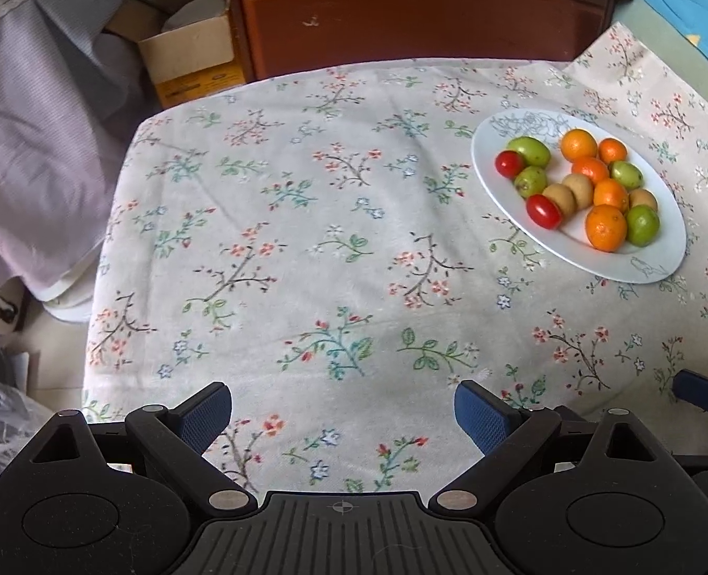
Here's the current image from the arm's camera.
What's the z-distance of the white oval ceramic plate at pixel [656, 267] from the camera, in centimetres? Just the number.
22.2

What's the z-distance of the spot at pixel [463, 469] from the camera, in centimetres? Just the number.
17.3

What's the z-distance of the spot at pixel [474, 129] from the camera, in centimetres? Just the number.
32.5

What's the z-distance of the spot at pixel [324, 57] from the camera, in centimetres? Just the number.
35.5

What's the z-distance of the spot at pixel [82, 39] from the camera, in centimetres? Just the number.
30.7

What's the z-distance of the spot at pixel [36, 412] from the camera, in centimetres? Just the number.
38.2

